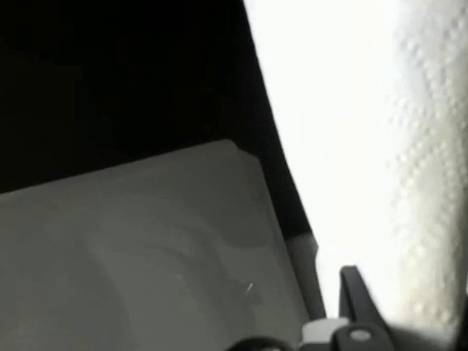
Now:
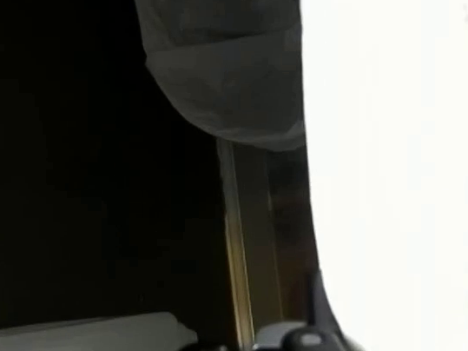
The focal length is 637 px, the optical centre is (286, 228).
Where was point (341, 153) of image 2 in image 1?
moved
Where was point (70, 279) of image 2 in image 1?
[130, 133]
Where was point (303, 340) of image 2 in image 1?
on the gripper
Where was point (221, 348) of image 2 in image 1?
on the gripper
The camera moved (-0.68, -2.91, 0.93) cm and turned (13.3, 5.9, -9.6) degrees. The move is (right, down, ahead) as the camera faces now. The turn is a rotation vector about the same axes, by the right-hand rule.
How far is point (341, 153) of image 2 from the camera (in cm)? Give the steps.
Same point in image 1: it moved, so can't triangulate
Depth ≈ 13.9 cm
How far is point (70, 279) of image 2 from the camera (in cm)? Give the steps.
Same point in image 1: (130, 133)
Lens distortion: small
With the camera's turn undone = (130, 133) rotated by (-13.3, -5.9, 9.6) degrees = (67, 250)
Shift in y = 250 − 279 = -29 px
Pixels from centre = 250 − 228 = 22 px
Depth = (focal length × move down − pixels from centre × move ahead) / shift = (637 × (-2.91) − 22 × 0.93) / (-29) = (-1853.67 − 20.46) / (-29) = -1874.13 / (-29) = 64.6 cm
